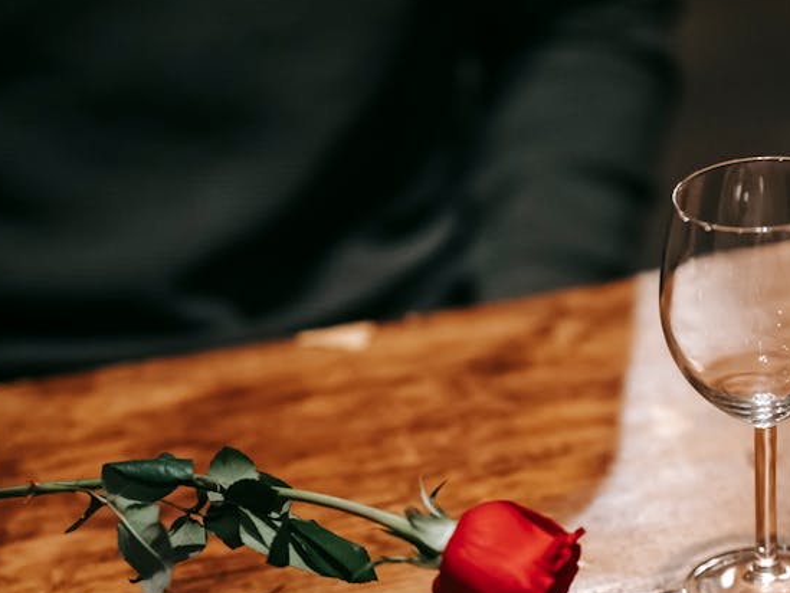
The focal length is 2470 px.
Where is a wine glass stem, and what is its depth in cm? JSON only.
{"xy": [766, 500], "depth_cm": 104.2}
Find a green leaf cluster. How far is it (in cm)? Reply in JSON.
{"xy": [213, 514], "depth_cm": 101.2}
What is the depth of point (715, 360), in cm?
102.8
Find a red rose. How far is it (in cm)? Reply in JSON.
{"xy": [505, 576], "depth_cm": 94.4}
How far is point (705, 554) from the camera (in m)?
1.069
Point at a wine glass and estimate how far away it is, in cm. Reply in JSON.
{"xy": [760, 340], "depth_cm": 102.9}
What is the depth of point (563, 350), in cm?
124.9
